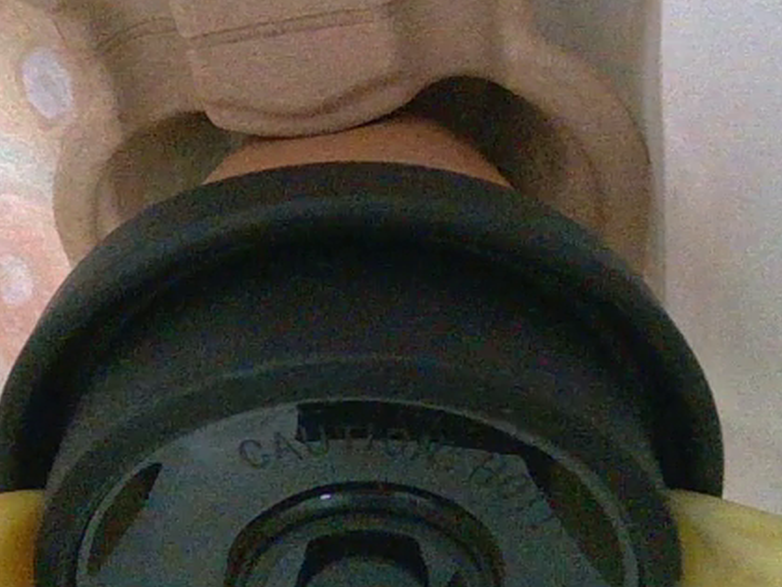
[request] Up-down offset from the TCP line to the takeout coffee near (x=362, y=448), per the wrist camera? Tell me briefly.
[reply] Around 1.0 inches up, I think.
